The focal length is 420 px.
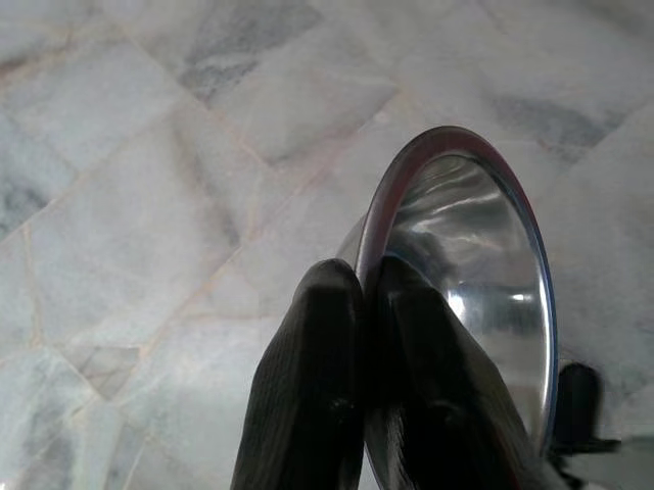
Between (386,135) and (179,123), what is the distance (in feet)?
1.159

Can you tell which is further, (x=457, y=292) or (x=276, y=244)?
(x=276, y=244)

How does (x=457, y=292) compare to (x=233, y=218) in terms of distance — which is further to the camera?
(x=233, y=218)

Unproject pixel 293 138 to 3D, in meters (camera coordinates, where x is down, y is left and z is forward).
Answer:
(-0.179, 0.063, 0.689)

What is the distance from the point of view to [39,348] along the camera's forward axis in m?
0.684

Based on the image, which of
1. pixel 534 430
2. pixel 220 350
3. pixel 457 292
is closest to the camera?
pixel 534 430

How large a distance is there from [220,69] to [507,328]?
2.236 ft

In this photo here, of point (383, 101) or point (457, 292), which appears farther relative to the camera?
point (383, 101)

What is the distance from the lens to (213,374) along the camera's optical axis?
664mm

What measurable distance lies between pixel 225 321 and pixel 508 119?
0.584m

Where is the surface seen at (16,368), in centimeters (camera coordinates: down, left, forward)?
(20.3, 52.3, 68.3)

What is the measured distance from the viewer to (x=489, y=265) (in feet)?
0.606

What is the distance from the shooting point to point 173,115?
0.707 meters

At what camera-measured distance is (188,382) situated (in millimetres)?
666

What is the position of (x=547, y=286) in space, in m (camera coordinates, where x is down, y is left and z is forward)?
(0.018, -0.094, 0.181)

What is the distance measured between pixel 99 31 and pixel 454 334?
2.997 feet

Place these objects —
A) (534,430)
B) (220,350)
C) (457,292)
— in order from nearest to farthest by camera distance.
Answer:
(534,430) → (457,292) → (220,350)

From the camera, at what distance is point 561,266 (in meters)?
0.643

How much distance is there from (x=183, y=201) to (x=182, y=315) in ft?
0.622

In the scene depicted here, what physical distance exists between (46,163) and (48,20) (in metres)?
0.293

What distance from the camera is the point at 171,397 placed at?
2.182 ft

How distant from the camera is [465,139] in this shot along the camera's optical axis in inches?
5.42

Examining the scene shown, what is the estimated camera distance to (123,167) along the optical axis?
2.307ft
